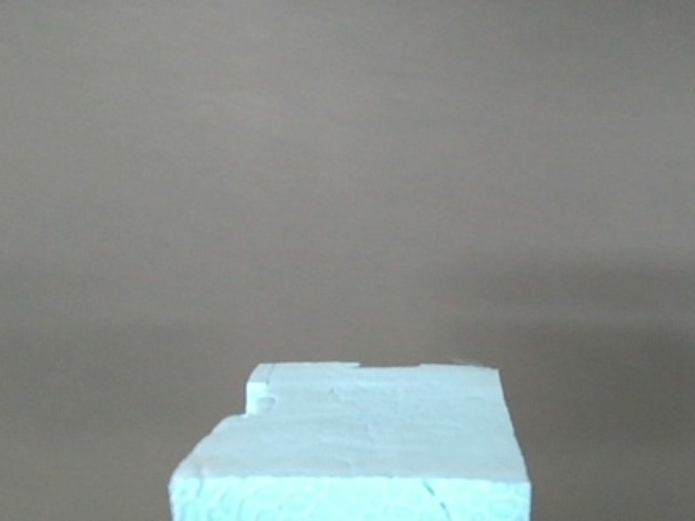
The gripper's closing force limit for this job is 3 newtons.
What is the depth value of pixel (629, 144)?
37.3 centimeters
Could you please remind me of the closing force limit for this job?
3 newtons.
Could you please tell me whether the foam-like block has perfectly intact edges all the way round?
No, its left side has a notch.
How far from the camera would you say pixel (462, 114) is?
38.7 centimeters
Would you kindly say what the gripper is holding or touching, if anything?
No gripper fingers are visible, so I can't tell whether it is holding or touching anything.
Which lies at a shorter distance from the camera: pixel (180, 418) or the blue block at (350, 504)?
The blue block at (350, 504)
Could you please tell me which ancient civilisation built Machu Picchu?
Machu Picchu was built by the Inca civilisation in the 15th century.
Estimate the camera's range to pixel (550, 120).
37.9 centimeters
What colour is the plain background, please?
Greyish brown.
